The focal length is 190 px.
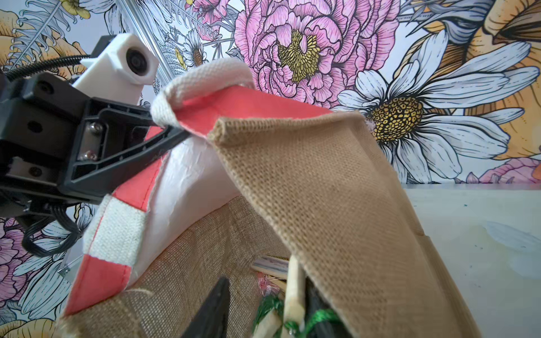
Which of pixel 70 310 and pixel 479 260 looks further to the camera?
pixel 479 260

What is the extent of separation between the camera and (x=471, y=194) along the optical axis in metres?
0.310

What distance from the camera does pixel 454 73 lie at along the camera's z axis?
0.292 meters

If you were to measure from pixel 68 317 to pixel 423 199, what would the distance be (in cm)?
45.8

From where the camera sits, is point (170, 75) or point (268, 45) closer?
point (268, 45)

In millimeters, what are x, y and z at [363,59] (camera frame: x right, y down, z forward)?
(179, -197, 346)

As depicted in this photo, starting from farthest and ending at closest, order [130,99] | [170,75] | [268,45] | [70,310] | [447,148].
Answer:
1. [170,75]
2. [268,45]
3. [447,148]
4. [130,99]
5. [70,310]

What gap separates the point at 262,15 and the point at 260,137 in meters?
0.446

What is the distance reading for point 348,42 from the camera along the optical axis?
13.60 inches

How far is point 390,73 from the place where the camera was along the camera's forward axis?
33.5 cm

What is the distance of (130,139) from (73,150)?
34 mm

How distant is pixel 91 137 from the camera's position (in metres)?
0.135

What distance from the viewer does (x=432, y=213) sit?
1.011 ft

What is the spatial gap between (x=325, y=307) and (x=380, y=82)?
397mm

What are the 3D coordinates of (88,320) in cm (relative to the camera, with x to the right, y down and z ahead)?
(-10.7, 8.1, 11.4)

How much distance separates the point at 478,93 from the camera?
28.9 centimetres

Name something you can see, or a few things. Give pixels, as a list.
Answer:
- folding fan (293,288)

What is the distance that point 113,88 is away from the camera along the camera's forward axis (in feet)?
0.554
